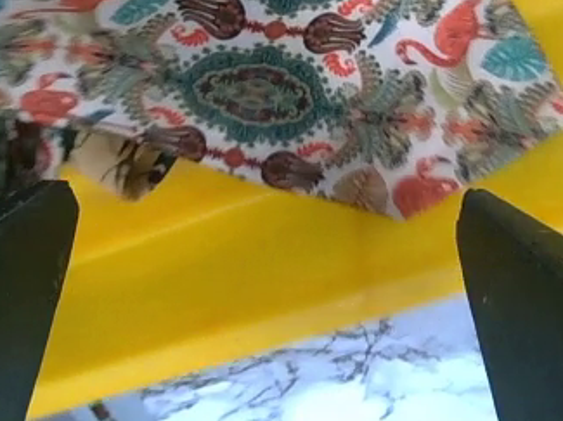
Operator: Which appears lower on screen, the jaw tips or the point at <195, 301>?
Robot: the point at <195, 301>
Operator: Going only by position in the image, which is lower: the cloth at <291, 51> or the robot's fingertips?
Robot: the robot's fingertips
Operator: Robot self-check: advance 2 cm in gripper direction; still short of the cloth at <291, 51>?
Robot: yep
